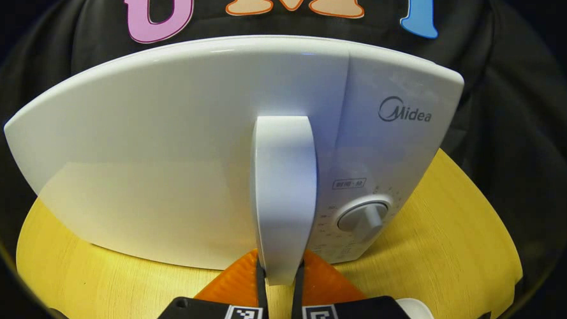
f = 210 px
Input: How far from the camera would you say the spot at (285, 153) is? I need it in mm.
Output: Roughly 62 mm
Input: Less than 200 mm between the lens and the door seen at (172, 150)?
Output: Yes
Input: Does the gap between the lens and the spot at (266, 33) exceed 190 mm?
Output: Yes
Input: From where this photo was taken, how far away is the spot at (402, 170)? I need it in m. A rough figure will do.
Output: Roughly 0.10 m
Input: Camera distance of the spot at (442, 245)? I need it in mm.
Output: Roughly 209 mm
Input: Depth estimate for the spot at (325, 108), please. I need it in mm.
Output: Roughly 73 mm
